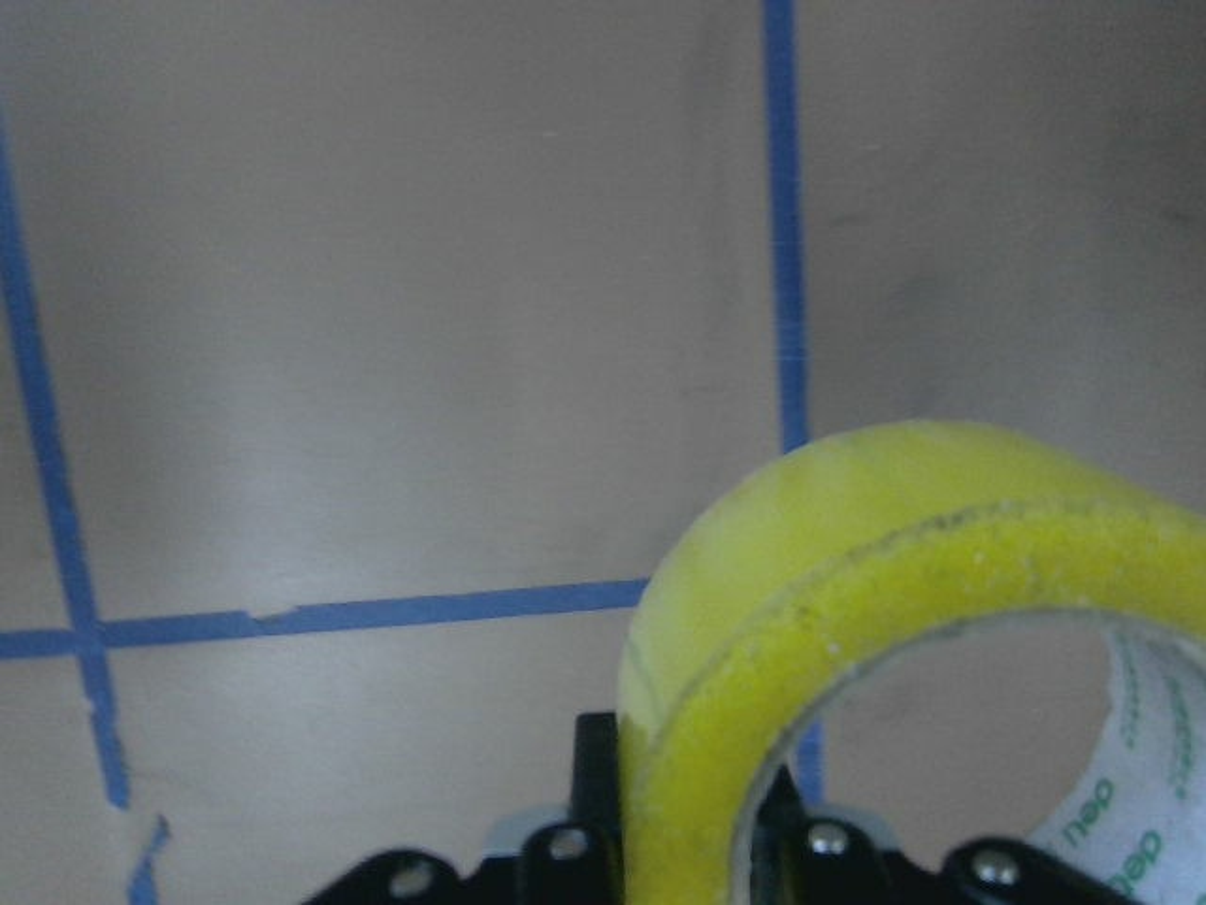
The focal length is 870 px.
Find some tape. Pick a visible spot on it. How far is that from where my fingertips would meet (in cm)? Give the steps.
Where the fingertips would meet: at (673, 774), depth ≈ 16.0 cm
Tape: at (890, 536), depth ≈ 10.8 cm
Ahead = object depth - fingertip depth = 10.8 - 16.0 = -5.2 cm
Right of the fingertips ≈ 2.3 cm
Down from the fingertips ≈ -4.9 cm
Distance = √(ahead² + right² + down²) = √((-5.2)² + 2.3² + (-4.9)²) = 7.5 cm
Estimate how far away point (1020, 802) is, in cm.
32.5
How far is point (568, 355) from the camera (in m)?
0.28
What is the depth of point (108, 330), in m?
0.27
